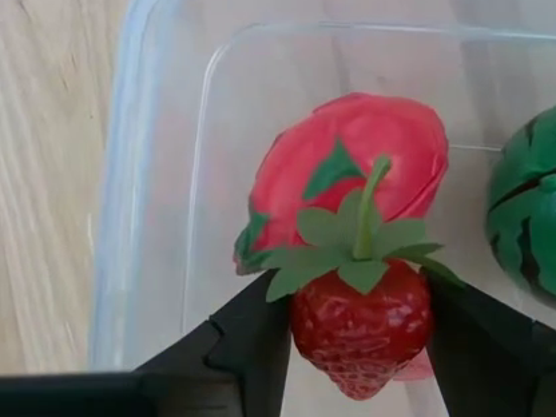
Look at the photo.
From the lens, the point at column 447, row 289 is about 86 mm away.
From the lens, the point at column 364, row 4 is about 166 mm away.
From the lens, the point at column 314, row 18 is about 168 mm away.
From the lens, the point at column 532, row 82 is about 155 mm away.
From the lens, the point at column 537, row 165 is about 112 mm away.
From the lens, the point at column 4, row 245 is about 180 mm away.
